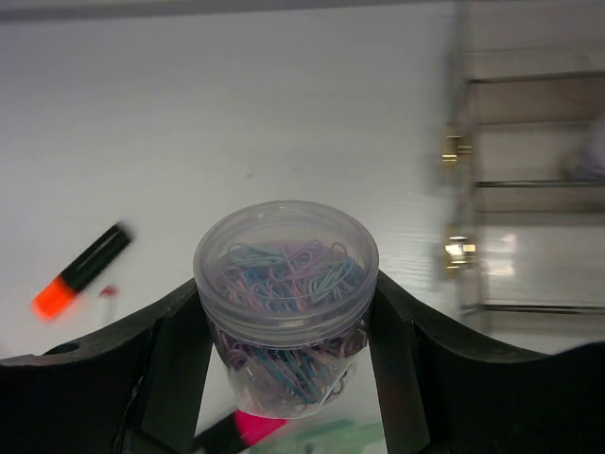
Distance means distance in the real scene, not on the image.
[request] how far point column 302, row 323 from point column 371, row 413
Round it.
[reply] 20 centimeters
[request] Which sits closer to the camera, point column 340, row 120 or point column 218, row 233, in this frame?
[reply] Point column 218, row 233
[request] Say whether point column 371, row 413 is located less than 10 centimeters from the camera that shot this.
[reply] No
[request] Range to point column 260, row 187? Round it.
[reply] 34 centimeters
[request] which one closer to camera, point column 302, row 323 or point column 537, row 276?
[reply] Point column 302, row 323
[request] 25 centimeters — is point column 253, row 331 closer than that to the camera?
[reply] Yes
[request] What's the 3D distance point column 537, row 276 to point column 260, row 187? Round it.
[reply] 23 centimeters
